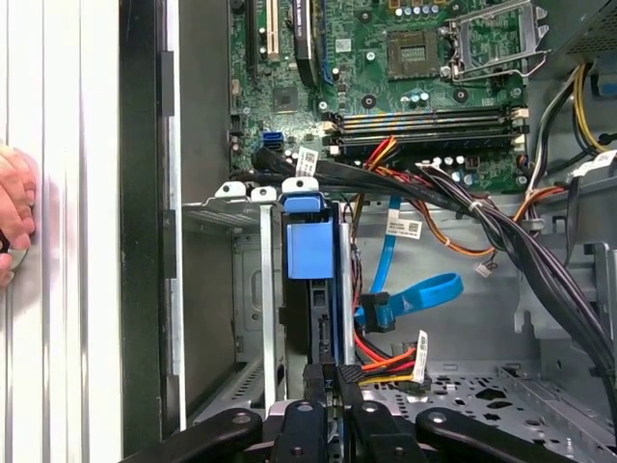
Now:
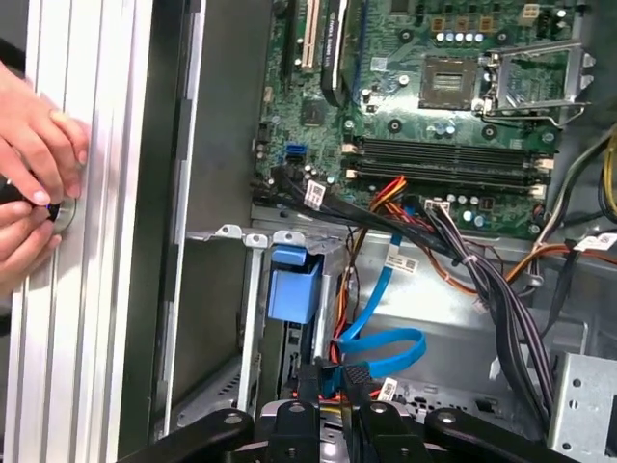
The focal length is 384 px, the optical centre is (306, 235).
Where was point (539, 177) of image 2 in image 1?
[517, 128]
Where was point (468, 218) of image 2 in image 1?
[457, 178]
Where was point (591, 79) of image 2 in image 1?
[547, 28]
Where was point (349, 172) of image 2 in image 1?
[332, 148]
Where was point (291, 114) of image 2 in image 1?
[262, 104]
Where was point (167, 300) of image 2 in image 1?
[168, 277]
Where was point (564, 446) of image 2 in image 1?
out of view
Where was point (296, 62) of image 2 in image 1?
[261, 51]
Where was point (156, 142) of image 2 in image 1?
[138, 97]
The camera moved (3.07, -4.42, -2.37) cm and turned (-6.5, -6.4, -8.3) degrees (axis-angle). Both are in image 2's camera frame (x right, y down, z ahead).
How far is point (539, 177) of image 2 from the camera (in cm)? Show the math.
In image 1: (517, 128)
Lens distortion: small
Without the rotation = (517, 128) rotated by (6.5, 6.4, 8.3) degrees = (605, 108)
Shift in y = 108 - 177 = -69 px
Pixels from centre = 108 - 235 = -127 px
Depth = (focal length * move down - pixels from centre * move ahead) / shift = (384 * (-4.42) - (-127) * (-2.37)) / (-69) = (-1697.28 - 300.99) / (-69) = -1998.27 / (-69) = 29.0 cm
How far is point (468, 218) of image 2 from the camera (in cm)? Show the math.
In image 1: (457, 178)
Lens distortion: small
Without the rotation = (457, 178) rotated by (6.5, 6.4, 8.3) degrees = (523, 156)
Shift in y = 156 - 218 = -62 px
Pixels from centre = 156 - 235 = -79 px
Depth = (focal length * move down - pixels from centre * move ahead) / shift = (384 * (-4.42) - (-79) * (-2.37)) / (-62) = (-1697.28 - 187.23) / (-62) = -1884.51 / (-62) = 30.4 cm
